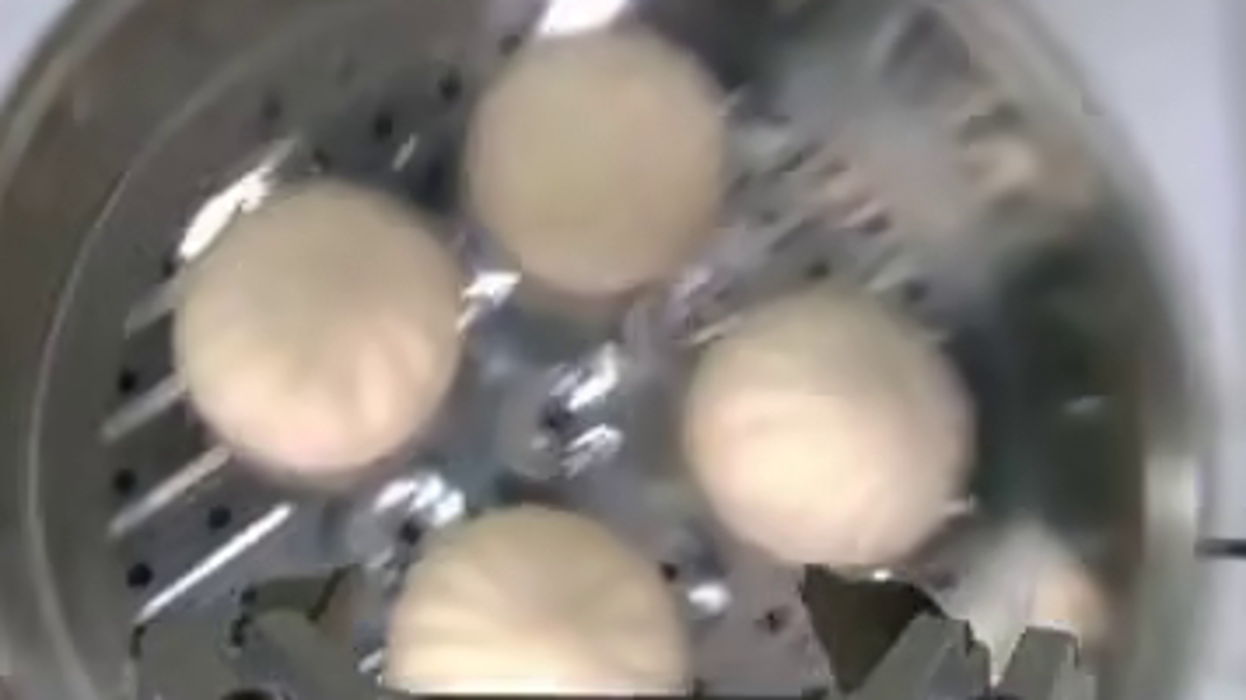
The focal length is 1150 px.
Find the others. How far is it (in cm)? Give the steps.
Position in the image: (600, 159)
Opposite edges: (595, 29), (595, 292)
Span in the image = 292 - 29 = 263 px
Actual span ~ 7.3 cm
Distance from the camera = focal length * actual span / span in the image = 1150 * 7.3 / 263 = 31.9 cm
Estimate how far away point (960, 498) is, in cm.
31.9
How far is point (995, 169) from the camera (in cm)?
31.5
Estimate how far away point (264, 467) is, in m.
0.315
